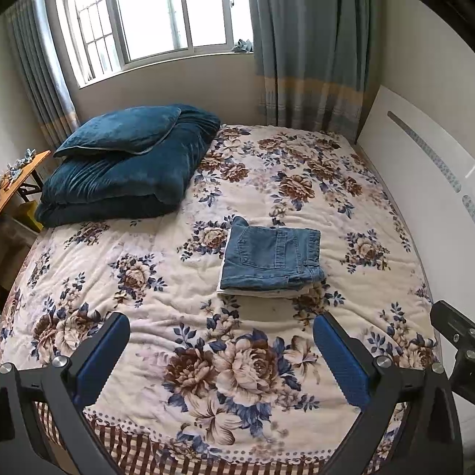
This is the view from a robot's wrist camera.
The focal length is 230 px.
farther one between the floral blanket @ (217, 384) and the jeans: jeans
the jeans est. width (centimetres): 26.8
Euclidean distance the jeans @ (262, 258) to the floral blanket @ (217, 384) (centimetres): 36.3
